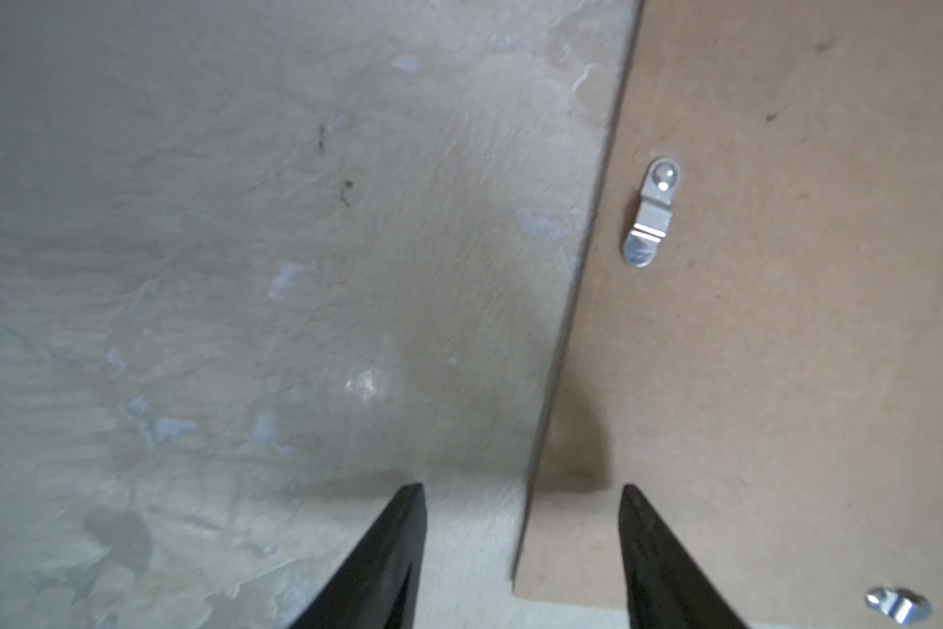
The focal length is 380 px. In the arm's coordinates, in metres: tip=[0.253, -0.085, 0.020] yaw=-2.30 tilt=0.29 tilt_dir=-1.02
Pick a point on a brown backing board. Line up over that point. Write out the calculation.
Brown backing board: pixel (823, 378)
Going straight down, the gripper lands at: (513, 481)
Error right in the image ≈ 0.085 m
Error up in the image ≈ 0.026 m
Image right, in the arm's axes = (cos(yaw), sin(yaw)) = (cos(-2.30), sin(-2.30)) = (-0.666, -0.746)
Image up, in the arm's axes = (-sin(yaw), cos(yaw)) = (0.746, -0.666)
Move = error right * image right + error up * image up = 0.085 * (-0.666, -0.746) + 0.026 * (0.746, -0.666) = (-0.037, -0.081) m
Target = tip + move = (0.253, -0.085) + (-0.037, -0.081) = (0.216, -0.166) m
Distance to move = sqrt((-0.037)^2 + (-0.081)^2) = 0.089 m
Lined up before the move (within 0.02 m)? 0.089 >= 0.02, so no
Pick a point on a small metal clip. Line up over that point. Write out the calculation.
Small metal clip: pixel (647, 235)
Going straight down, the gripper lands at: (513, 481)
Error right in the image ≈ 0.033 m
Error up in the image ≈ 0.063 m
Image right, in the arm's axes = (cos(yaw), sin(yaw)) = (cos(-2.30), sin(-2.30)) = (-0.666, -0.746)
Image up, in the arm's axes = (-sin(yaw), cos(yaw)) = (0.746, -0.666)
Move = error right * image right + error up * image up = 0.033 * (-0.666, -0.746) + 0.063 * (0.746, -0.666) = (0.025, -0.067) m
Target = tip + move = (0.253, -0.085) + (0.025, -0.067) = (0.278, -0.152) m
Distance to move = sqrt(0.025^2 + (-0.067)^2) = 0.072 m
Lined up before the move (within 0.02 m)? 0.072 >= 0.02, so no
